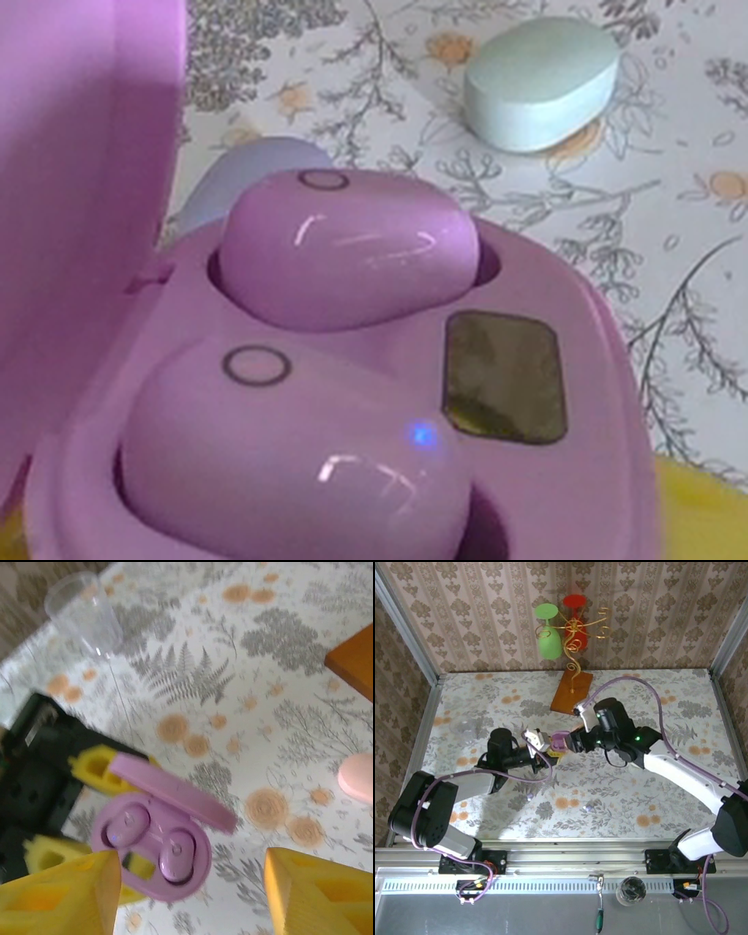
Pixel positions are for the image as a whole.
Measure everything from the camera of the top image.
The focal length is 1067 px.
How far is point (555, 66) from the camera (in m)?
0.358
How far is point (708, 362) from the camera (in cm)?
29.0
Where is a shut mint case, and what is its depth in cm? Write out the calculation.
Pixel: (541, 77)
Endpoints: (462, 86), (612, 86)
Apparent span = 612 − 462 = 150 px
Real span ≈ 5.1 cm
Depth = focal length × real span / apparent span = 1067 × 5.1 / 150 = 36.3 cm
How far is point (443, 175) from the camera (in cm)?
35.5
